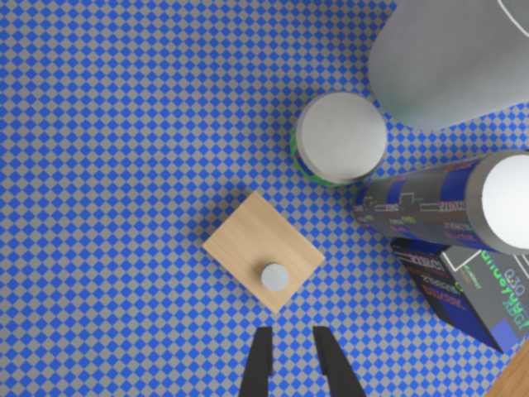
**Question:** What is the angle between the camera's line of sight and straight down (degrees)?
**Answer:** 6

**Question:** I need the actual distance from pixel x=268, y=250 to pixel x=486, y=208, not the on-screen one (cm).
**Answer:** 15.1

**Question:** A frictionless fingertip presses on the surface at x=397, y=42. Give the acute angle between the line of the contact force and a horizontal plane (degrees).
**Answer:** 3

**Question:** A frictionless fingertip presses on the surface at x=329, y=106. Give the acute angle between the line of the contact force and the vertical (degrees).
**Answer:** 0

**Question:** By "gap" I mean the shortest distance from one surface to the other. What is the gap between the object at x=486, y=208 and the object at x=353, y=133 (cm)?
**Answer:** 0.8

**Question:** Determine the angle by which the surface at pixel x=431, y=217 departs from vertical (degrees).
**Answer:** 0

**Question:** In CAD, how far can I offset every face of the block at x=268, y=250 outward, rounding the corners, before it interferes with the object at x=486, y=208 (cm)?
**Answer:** 4.9

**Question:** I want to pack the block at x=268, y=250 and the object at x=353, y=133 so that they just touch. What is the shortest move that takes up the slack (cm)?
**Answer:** 4.5

